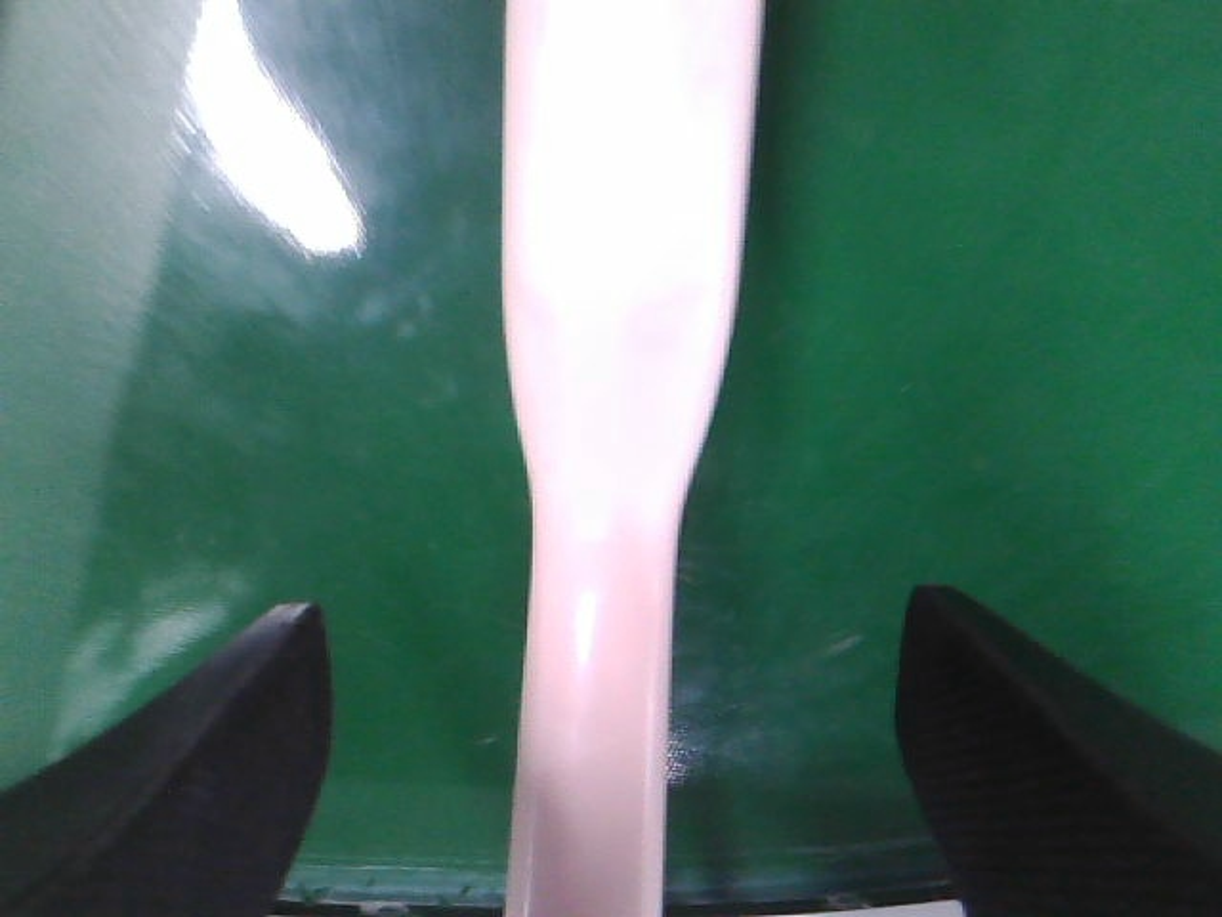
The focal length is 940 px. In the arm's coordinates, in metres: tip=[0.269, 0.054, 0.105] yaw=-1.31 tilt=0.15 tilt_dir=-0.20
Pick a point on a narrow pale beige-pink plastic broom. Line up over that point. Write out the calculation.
Narrow pale beige-pink plastic broom: at (631, 94)
Spot straight below the gripper: (600, 565)
Error right in the picture ≈ 0.004 m
Error up in the picture ≈ 0.073 m
Picture right, in the arm's axes = (cos(yaw), sin(yaw)) = (cos(-1.31), sin(-1.31)) = (0.258, -0.966)
Picture up, in the arm's axes = (-sin(yaw), cos(yaw)) = (0.966, 0.258)
Move = error right × picture right + error up × picture up = 0.004 × (0.258, -0.966) + 0.073 × (0.966, 0.258) = (0.072, 0.015) m
Goal = tip + move = (0.269, 0.054) + (0.072, 0.015) = (0.341, 0.069) m
Distance to move = √(0.072² + 0.015²) = 0.074 m
Lined up to begin with (within 0.02 m)? 0.074 ≥ 0.02, so no
